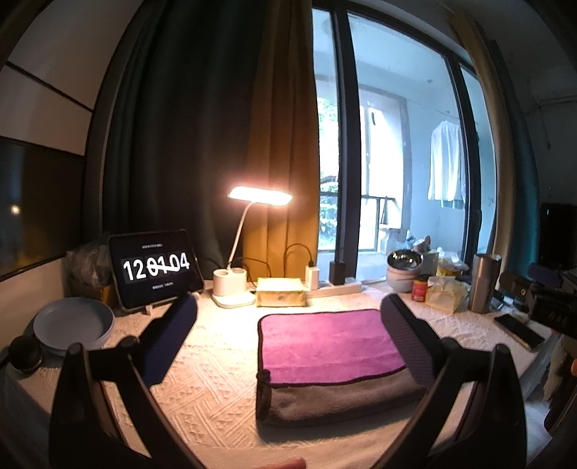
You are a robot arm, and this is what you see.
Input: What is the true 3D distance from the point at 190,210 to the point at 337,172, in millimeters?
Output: 551 mm
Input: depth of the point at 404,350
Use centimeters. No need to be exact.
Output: 7 cm
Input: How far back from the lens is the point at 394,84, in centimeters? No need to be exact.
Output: 138 cm
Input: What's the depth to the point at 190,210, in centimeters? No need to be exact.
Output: 58 cm
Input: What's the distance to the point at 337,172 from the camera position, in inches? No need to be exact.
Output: 32 in
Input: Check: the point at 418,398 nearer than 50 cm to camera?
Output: Yes
